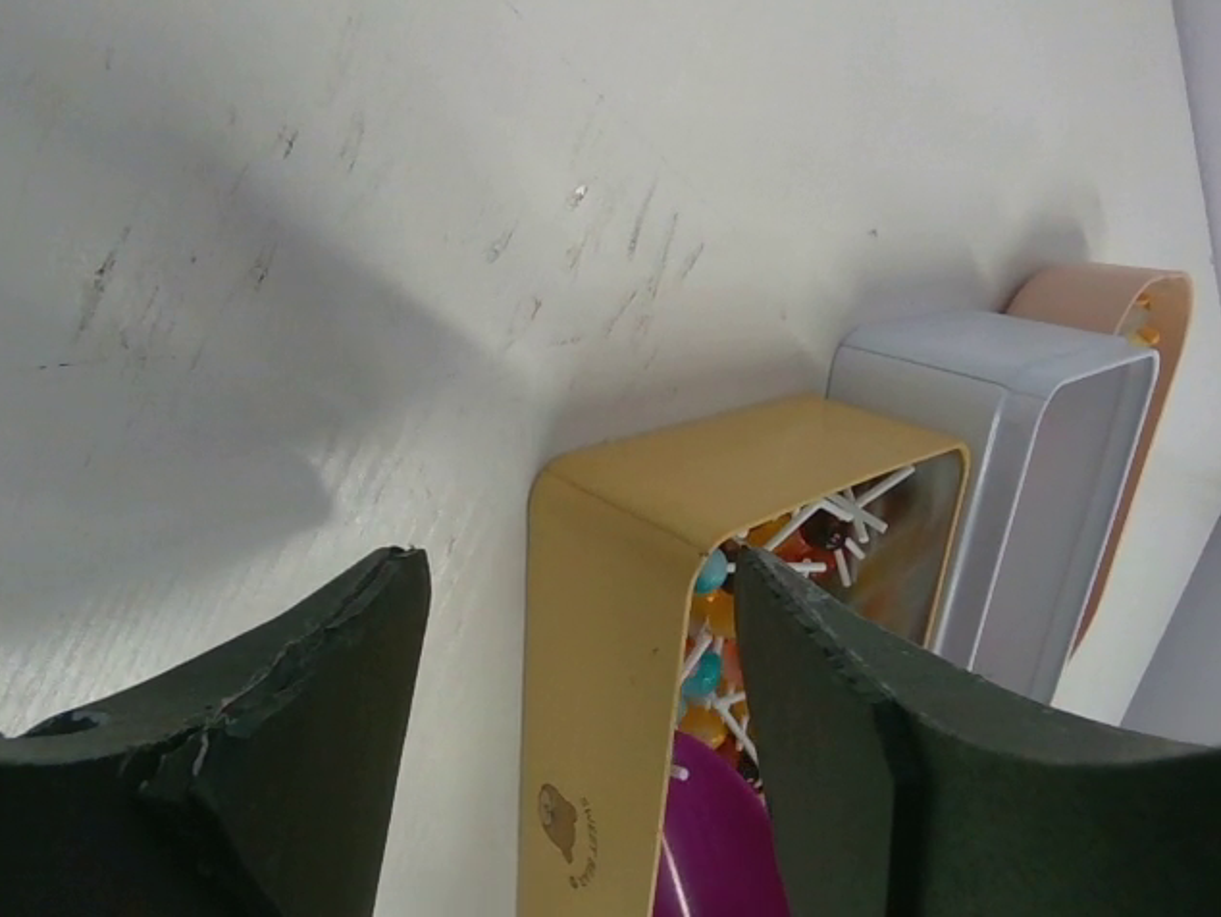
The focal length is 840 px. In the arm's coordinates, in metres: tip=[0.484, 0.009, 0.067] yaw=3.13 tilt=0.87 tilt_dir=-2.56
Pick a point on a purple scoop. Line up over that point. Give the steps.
Purple scoop: at (719, 860)
Where the gripper would land: (429, 483)
Offset right in the picture ≈ 0.046 m
Offset up in the picture ≈ -0.108 m
Picture right, in the arm's axes = (cos(yaw), sin(yaw)) = (cos(3.13), sin(3.13)) = (-1.000, 0.012)
Picture up, in the arm's axes = (-sin(yaw), cos(yaw)) = (-0.012, -1.000)
Move = offset right × picture right + offset up × picture up = 0.046 × (-1.000, 0.012) + (-0.108) × (-0.012, -1.000) = (-0.045, 0.109) m
Goal = tip + move = (0.484, 0.009) + (-0.045, 0.109) = (0.439, 0.118) m
Distance to move = √((-0.045)² + 0.109²) = 0.118 m
Lined up before the move (within 0.02 m)? 0.118 ≥ 0.02, so no
